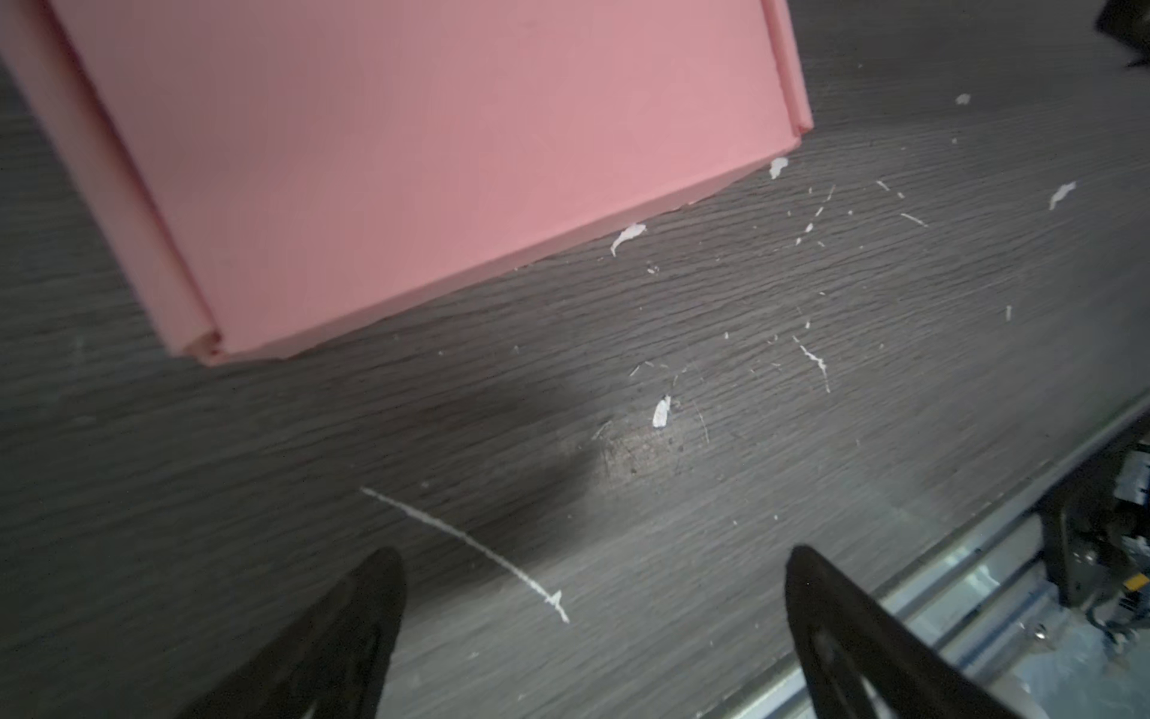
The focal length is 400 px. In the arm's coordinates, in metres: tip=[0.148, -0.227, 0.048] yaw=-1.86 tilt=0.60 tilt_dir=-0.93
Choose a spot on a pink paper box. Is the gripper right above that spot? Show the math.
Pink paper box: pixel (321, 163)
Where the gripper would land: (539, 510)
Gap right in the image ≈ -0.052 m
Gap up in the image ≈ 0.083 m
Image right, in the arm's axes = (cos(yaw), sin(yaw)) = (cos(-1.86), sin(-1.86)) = (-0.285, -0.958)
Image up, in the arm's axes = (-sin(yaw), cos(yaw)) = (0.958, -0.285)
Move = gap right * image right + gap up * image up = -0.052 * (-0.285, -0.958) + 0.083 * (0.958, -0.285) = (0.094, 0.026) m
Goal = tip + move = (0.148, -0.227) + (0.094, 0.026) = (0.242, -0.201) m
Distance to move = sqrt(0.094^2 + 0.026^2) = 0.098 m
Lined up (within 0.02 m)? 0.098 >= 0.02, so no
